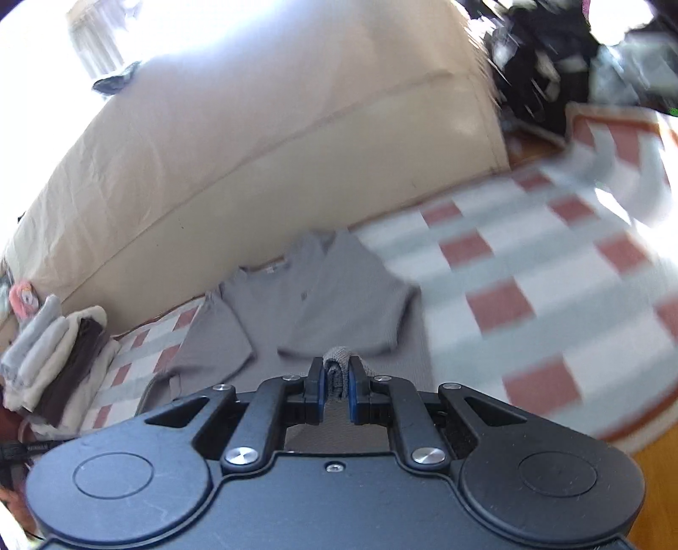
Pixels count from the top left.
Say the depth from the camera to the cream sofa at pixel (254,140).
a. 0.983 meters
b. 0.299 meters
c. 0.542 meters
c. 0.542 meters
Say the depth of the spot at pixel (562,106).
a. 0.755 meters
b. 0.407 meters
b. 0.407 meters
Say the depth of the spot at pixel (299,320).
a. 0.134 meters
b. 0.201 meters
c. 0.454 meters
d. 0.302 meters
c. 0.454 meters
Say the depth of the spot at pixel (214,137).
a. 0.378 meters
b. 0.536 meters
b. 0.536 meters
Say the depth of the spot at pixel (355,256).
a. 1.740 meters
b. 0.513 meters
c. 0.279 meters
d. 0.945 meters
b. 0.513 meters
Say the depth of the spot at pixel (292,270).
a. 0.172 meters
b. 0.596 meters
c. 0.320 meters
b. 0.596 meters
